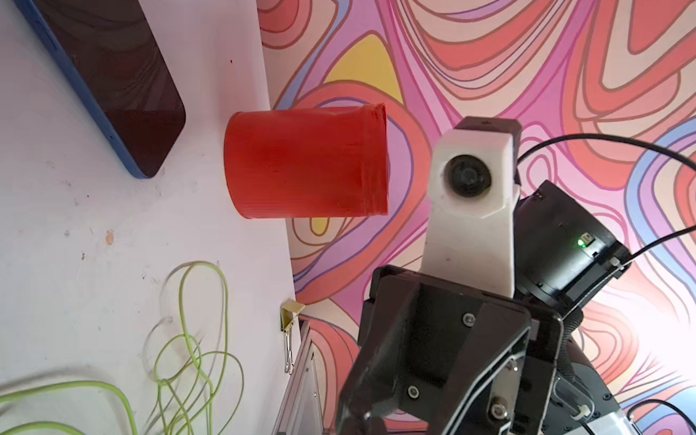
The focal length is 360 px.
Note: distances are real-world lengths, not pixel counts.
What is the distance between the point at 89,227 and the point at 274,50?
39.6 cm

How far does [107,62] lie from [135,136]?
0.038 m

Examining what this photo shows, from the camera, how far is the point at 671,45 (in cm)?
45.6

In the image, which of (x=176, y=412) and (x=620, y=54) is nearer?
(x=176, y=412)

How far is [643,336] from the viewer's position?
593mm

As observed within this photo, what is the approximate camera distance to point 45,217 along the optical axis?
16.6 centimetres

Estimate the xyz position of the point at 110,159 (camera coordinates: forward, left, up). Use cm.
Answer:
(20.6, 13.3, 3.0)

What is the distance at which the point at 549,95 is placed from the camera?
49.1cm

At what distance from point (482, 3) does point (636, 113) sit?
0.253 meters

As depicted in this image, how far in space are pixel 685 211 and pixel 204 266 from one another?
65.7 cm

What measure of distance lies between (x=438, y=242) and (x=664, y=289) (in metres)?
0.590

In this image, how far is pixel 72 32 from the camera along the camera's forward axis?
17.9 centimetres

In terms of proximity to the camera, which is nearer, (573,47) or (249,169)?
(249,169)

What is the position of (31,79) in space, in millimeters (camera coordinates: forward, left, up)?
(164, 140, 56)

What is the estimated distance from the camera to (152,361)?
232 mm

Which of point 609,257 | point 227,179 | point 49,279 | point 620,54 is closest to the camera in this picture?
point 49,279

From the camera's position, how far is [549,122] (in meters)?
0.501

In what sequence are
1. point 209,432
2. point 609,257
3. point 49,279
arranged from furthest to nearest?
point 209,432, point 609,257, point 49,279

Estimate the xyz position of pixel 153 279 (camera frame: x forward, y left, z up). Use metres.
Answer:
(0.236, 0.128, -0.039)

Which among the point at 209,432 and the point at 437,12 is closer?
the point at 209,432

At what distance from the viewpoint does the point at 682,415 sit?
0.595 meters

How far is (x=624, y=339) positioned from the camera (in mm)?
597

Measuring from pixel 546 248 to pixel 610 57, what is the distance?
37.4 cm
